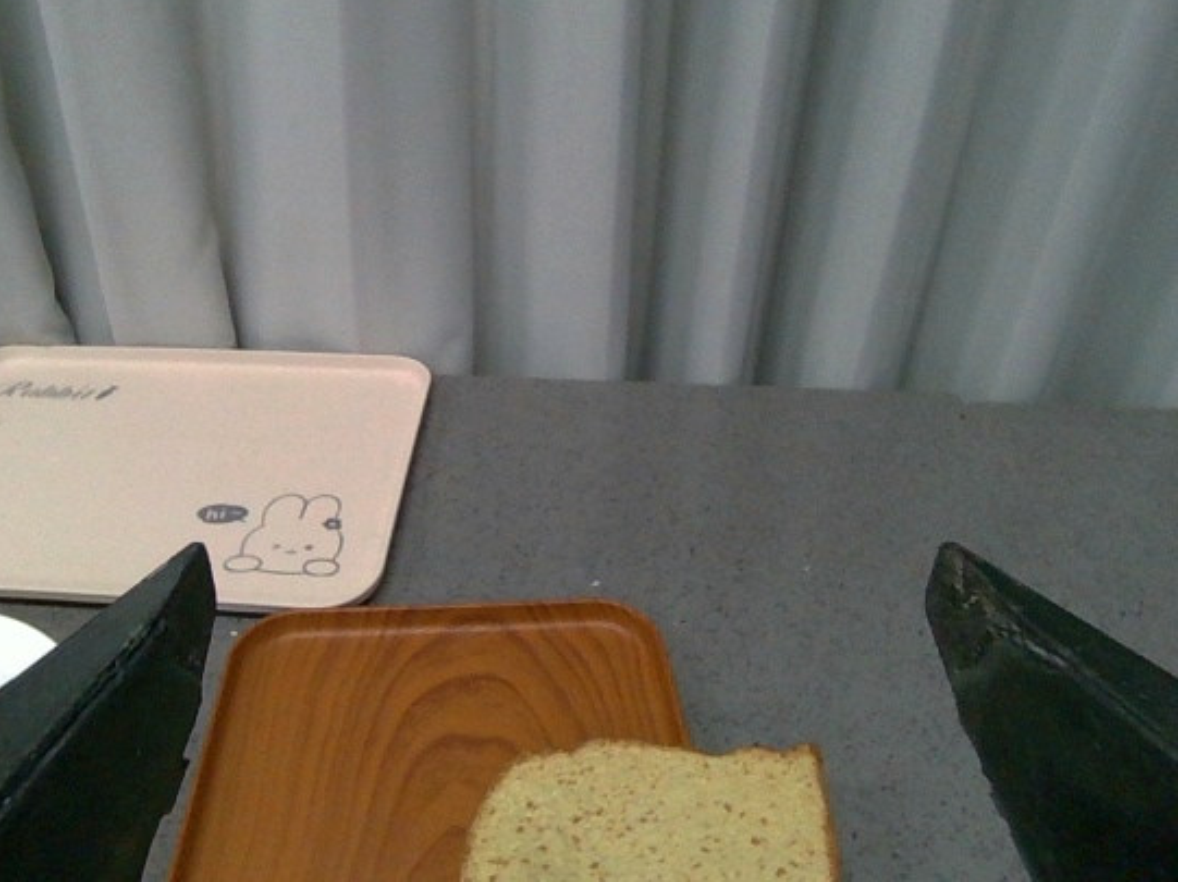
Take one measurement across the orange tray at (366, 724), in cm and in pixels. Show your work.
True span ≈ 22.2 cm
Edges: (206, 750), (687, 735)
Apparent span = √((687 - 206)² + (750 - 735)²) = 481 px
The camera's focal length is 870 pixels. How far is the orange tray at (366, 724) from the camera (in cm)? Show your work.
Depth = focal length · true span / apparent span = 870 · 22.2 / 481 = 40.2 cm
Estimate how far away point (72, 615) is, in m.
0.478
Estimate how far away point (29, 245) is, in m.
0.662
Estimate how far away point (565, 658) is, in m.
0.444
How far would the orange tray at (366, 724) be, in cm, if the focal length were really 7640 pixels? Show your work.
Depth = focal length · true span / apparent span = 7640 · 22.2 / 481 = 352.6 cm
